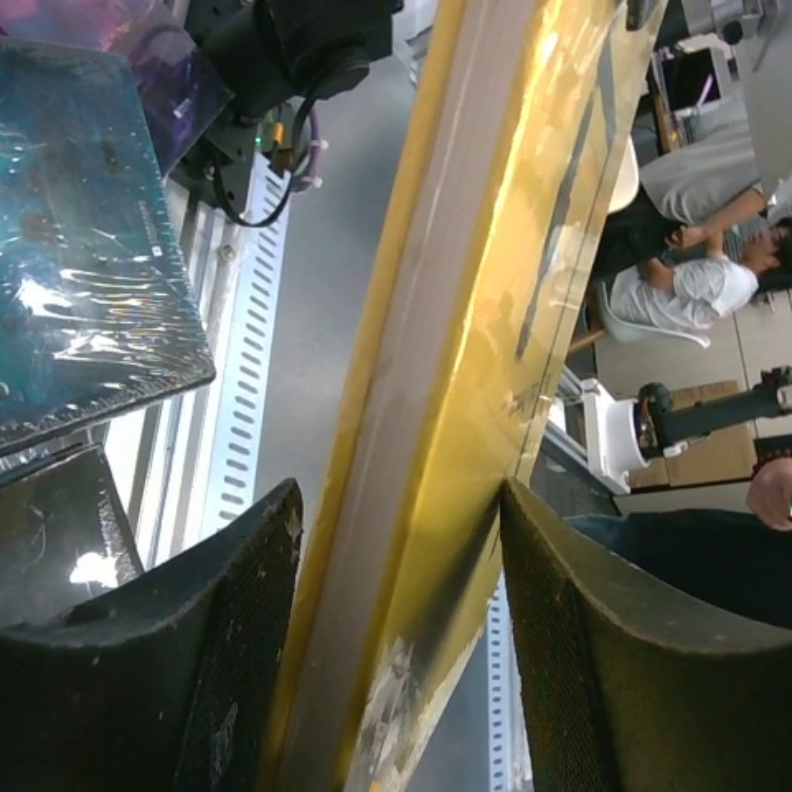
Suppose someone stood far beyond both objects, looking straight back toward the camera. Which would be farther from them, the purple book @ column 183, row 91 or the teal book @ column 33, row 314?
the teal book

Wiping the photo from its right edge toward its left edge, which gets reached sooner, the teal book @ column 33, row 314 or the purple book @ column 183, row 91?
the purple book

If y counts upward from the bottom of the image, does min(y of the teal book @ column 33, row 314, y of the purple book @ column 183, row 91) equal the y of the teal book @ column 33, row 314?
yes

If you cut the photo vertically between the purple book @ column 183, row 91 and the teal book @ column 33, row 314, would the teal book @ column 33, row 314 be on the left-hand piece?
yes

